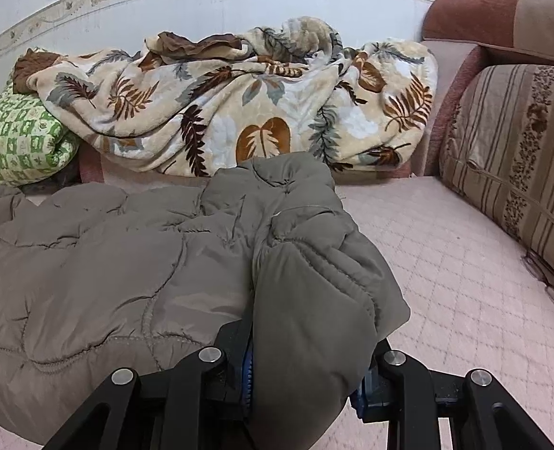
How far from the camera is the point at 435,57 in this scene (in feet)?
1.910

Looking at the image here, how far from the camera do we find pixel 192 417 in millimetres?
54

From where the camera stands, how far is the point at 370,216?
0.480 meters

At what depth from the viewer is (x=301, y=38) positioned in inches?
24.39

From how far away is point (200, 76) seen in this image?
0.553m

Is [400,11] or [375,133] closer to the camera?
[375,133]

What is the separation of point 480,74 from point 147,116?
73.4 centimetres

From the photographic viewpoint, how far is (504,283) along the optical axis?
317 millimetres

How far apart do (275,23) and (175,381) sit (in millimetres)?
888

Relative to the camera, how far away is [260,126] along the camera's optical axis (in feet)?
1.801

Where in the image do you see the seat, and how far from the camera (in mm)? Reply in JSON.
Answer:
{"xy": [461, 314], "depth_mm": 287}

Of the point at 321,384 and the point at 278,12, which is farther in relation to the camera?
the point at 278,12

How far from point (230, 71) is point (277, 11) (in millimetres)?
329

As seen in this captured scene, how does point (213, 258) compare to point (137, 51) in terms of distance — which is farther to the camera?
point (137, 51)

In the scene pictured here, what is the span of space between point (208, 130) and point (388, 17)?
2.190ft

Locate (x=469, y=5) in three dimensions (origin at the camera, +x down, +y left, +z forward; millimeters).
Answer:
(-560, -473, 464)

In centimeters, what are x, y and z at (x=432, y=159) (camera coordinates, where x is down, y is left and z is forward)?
(-16.0, -37.6, 63.0)

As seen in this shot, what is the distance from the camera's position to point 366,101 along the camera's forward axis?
597 millimetres
